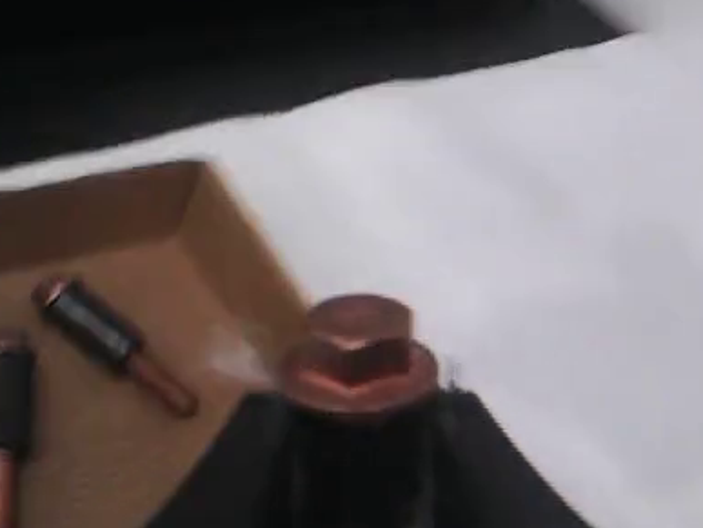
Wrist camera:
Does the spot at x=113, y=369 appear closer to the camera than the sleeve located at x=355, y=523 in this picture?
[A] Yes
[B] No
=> [B] No
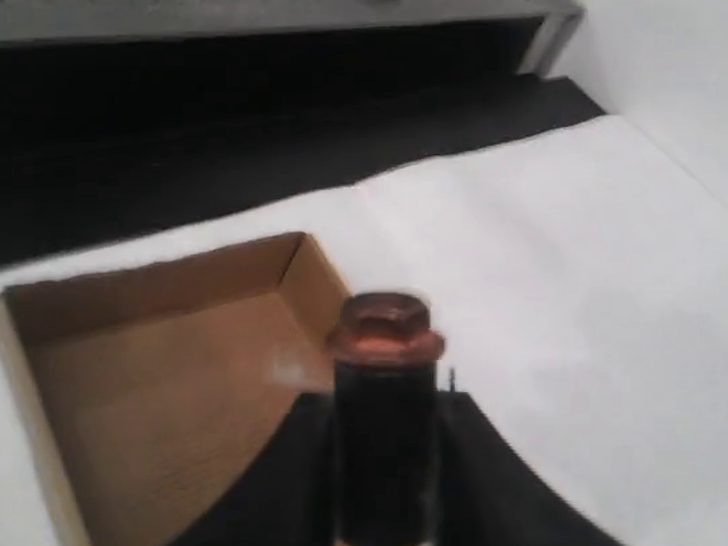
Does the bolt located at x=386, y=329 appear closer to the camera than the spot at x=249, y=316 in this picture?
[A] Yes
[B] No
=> [A] Yes
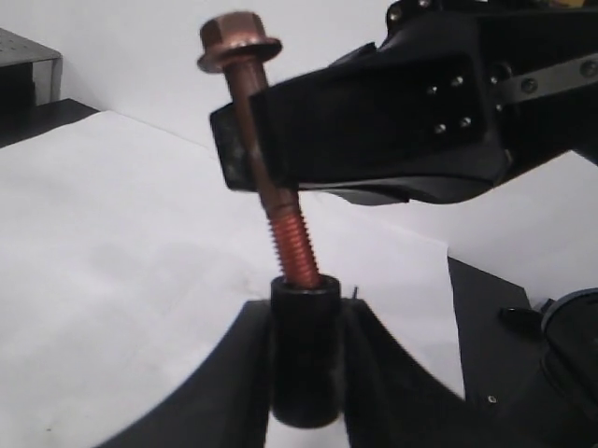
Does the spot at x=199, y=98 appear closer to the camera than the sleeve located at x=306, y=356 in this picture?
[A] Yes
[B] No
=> [B] No
